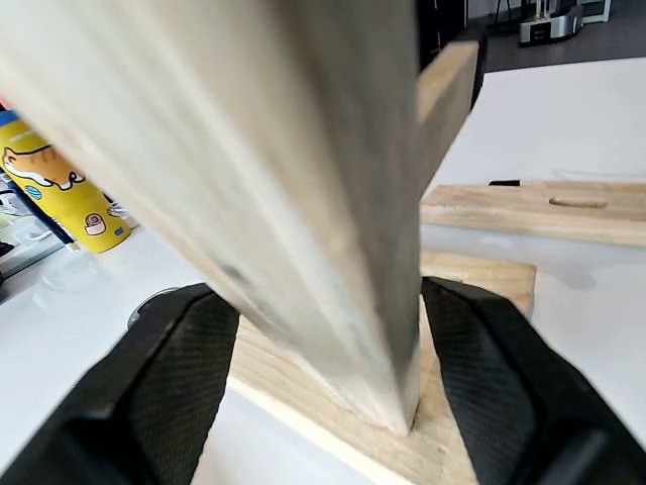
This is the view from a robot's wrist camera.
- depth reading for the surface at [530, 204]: 8.7 inches
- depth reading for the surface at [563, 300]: 7.2 inches
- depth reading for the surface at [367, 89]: 1.6 inches
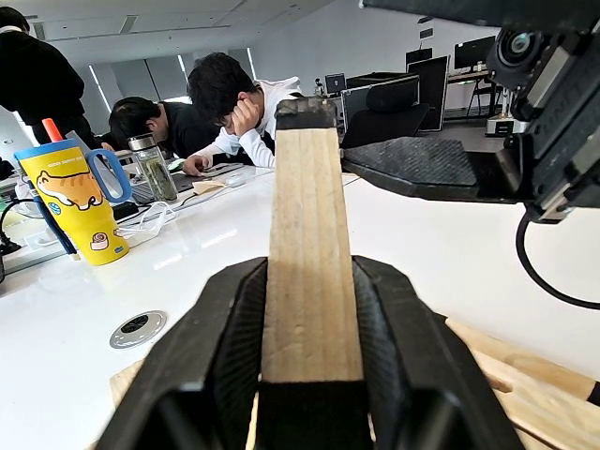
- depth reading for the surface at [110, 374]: 10.4 inches
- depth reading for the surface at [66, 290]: 17.4 inches
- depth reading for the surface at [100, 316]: 14.1 inches
